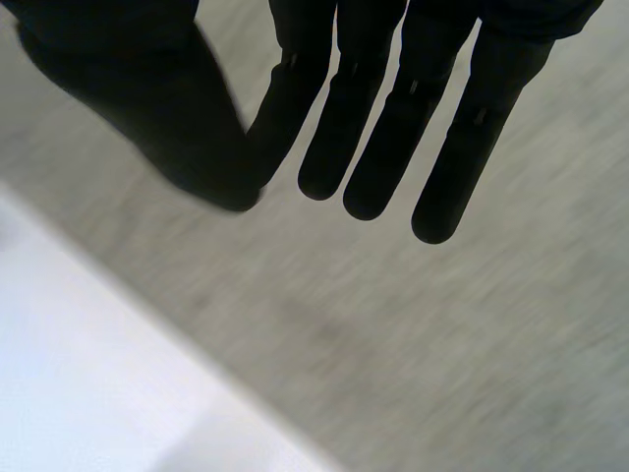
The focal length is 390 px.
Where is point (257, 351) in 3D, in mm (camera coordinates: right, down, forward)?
(-82, 183, 598)

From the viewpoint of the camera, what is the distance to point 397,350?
0.561 metres

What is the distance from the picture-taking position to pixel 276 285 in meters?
0.588

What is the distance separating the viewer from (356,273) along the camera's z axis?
564mm

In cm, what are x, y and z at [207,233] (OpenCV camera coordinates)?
(-16.1, 0.1, 60.4)

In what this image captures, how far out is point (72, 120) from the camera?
636 mm

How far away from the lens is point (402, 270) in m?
0.553

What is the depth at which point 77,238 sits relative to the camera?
64.9 cm

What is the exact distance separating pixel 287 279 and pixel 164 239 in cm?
21.0

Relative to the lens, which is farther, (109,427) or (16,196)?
(16,196)

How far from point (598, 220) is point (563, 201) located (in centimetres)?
5.0

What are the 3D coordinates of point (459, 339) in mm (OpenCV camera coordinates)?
(210, 151, 546)

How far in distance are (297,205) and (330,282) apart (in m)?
0.124

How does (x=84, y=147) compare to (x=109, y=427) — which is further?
(x=84, y=147)

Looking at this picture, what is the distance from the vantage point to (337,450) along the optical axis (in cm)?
58.2

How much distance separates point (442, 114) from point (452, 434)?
1.498 feet

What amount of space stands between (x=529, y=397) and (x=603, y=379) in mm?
98

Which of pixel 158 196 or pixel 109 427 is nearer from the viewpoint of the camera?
pixel 109 427

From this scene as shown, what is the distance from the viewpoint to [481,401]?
548 millimetres

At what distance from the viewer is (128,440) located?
417mm

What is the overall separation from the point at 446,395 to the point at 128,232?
552mm
